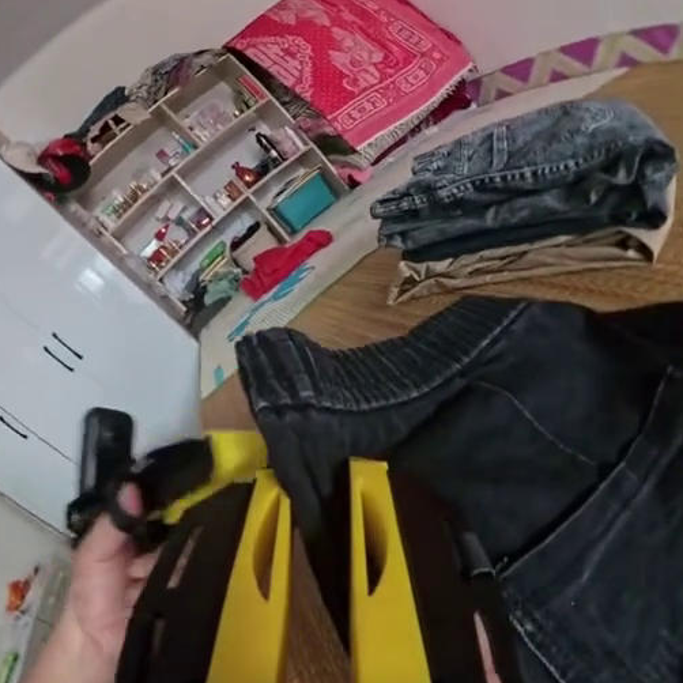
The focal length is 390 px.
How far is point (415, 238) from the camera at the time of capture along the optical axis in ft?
1.959

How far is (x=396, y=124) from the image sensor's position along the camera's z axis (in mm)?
2185

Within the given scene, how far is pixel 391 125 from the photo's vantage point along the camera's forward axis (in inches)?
85.98

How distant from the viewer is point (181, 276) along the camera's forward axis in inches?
102.84

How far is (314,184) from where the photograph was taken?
8.490 ft

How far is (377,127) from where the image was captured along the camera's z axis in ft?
7.144

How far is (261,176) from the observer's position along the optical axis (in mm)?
2520
